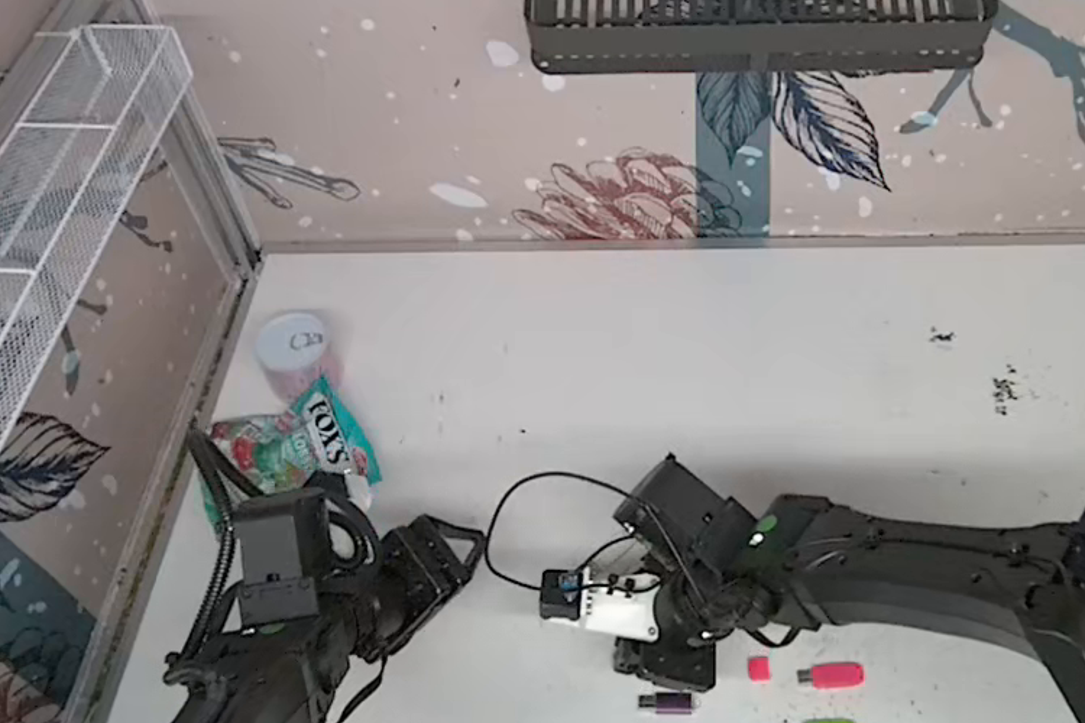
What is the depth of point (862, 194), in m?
1.238
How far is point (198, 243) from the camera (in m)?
1.208
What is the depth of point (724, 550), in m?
0.729
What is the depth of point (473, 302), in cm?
120.8
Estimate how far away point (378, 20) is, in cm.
105.9
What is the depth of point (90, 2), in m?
0.952
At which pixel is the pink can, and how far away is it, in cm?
(297, 352), 107.5 cm
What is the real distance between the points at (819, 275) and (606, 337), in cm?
27.8
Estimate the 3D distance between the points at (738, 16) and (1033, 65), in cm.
31.5
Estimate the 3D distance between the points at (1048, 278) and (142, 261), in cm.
100.7
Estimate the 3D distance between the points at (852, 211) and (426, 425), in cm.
55.2
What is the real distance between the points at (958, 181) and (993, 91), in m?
0.123
